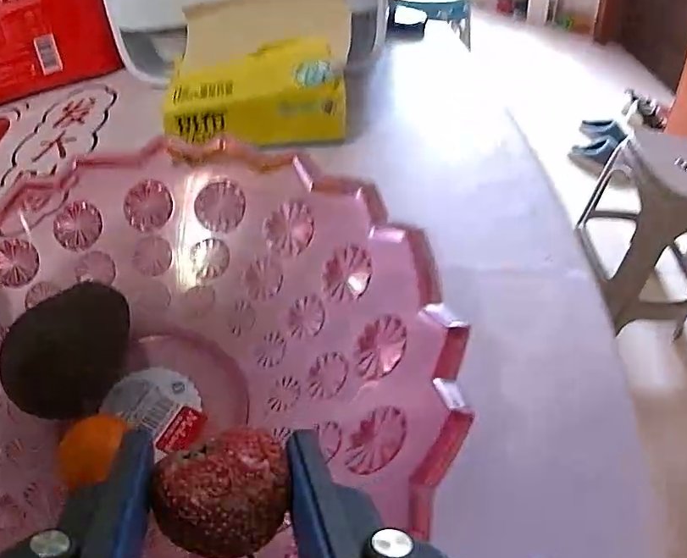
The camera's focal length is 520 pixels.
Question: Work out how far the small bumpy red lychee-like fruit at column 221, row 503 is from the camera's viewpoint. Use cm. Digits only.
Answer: 9.3

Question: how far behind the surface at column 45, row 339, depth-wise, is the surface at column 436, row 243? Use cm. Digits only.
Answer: 12.5

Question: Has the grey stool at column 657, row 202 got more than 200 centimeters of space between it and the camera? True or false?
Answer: False

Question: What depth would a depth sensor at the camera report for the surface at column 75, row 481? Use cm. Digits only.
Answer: 17.7

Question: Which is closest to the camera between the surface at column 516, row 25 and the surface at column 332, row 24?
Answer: surface at column 332, row 24

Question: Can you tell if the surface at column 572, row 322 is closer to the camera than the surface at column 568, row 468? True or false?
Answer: False

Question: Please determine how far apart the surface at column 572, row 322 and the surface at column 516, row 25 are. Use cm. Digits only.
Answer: 277.7

